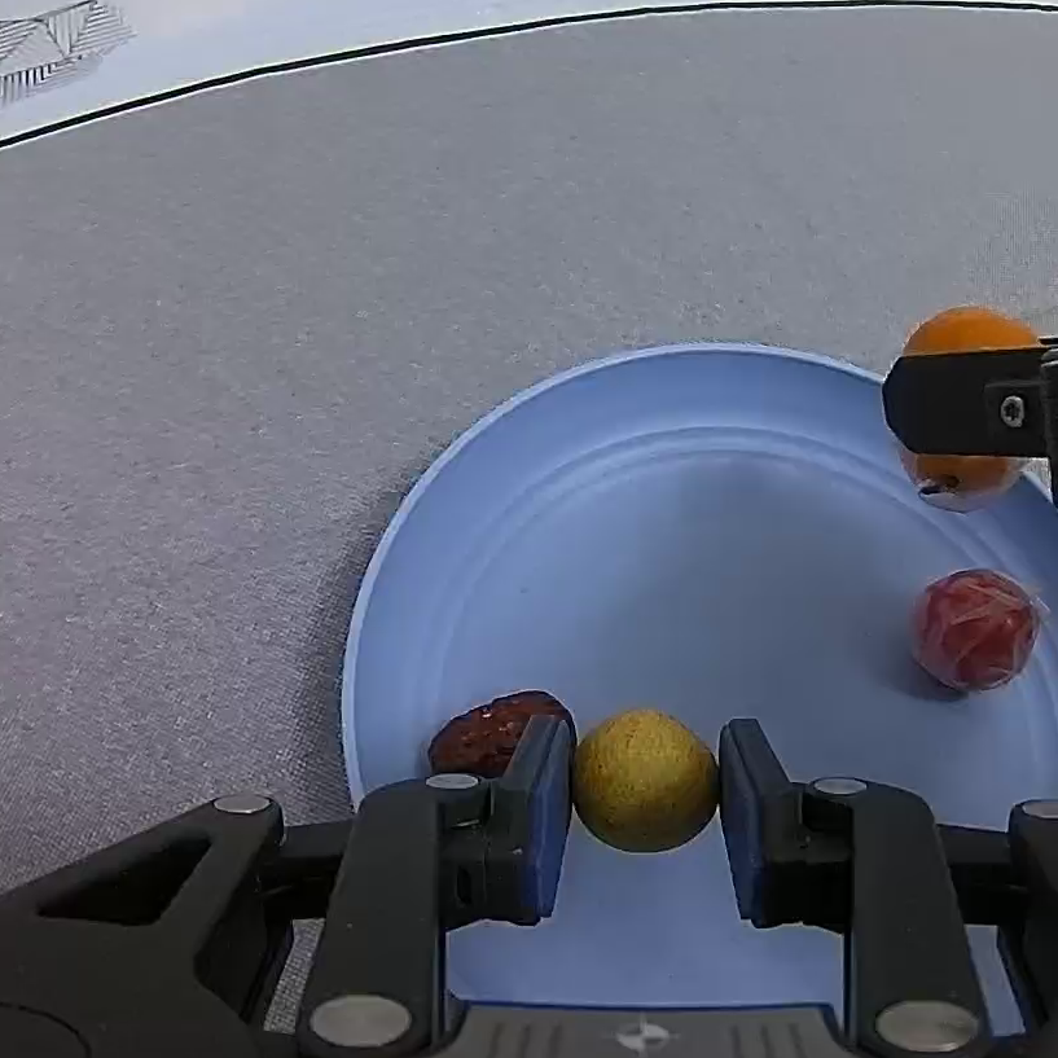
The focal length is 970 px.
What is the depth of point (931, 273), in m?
0.34
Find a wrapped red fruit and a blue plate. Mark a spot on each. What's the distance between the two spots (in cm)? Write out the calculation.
Wrapped red fruit: at (977, 632), depth ≈ 22.9 cm
Blue plate: at (626, 548), depth ≈ 24.7 cm
Gap in the image plane ≈ 9.0 cm
Depth gap = 24.7 - 22.9 = 1.8 cm
Straight-line distance = √(gap in the image plane² + depth gap²) = √(9.0² + 1.8²) = 9.2 cm
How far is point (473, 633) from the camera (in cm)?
22.6
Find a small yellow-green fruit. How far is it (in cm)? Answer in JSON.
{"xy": [642, 777], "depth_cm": 13.5}
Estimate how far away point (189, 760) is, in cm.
19.9
